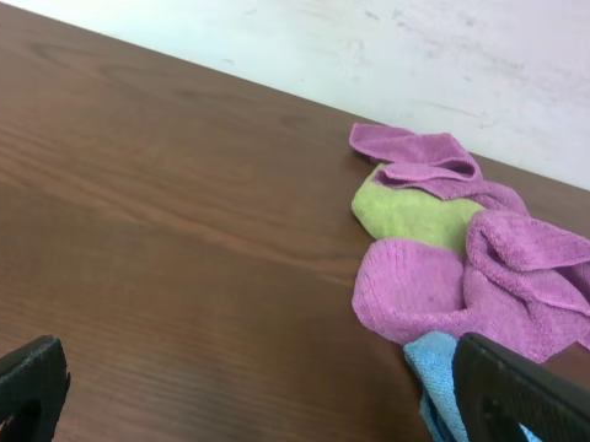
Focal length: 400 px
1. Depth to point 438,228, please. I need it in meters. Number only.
0.393
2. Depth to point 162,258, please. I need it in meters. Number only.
0.294
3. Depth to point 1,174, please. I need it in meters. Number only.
0.300
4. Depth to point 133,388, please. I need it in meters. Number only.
0.219
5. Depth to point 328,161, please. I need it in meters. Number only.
0.482
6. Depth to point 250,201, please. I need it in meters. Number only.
0.377
